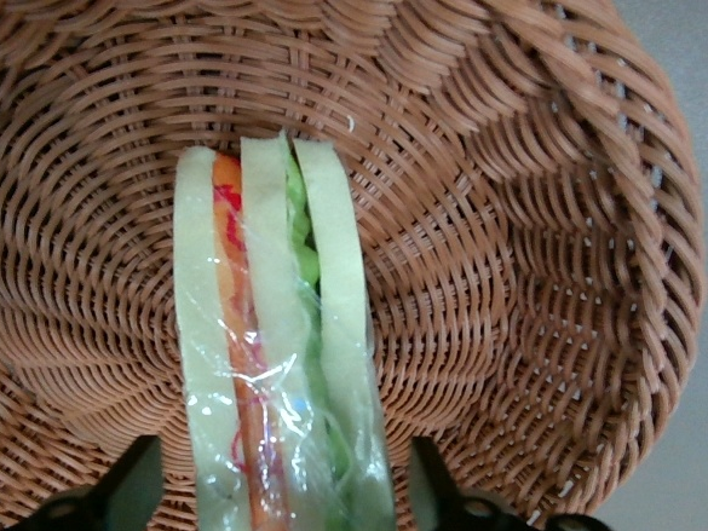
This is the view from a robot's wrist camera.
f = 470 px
The z-distance from the camera to the basket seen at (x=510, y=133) is 12.9 cm.
To point right at the basket, the image-frame shift for the gripper is up.
With the gripper as reference, the basket sits to the right.
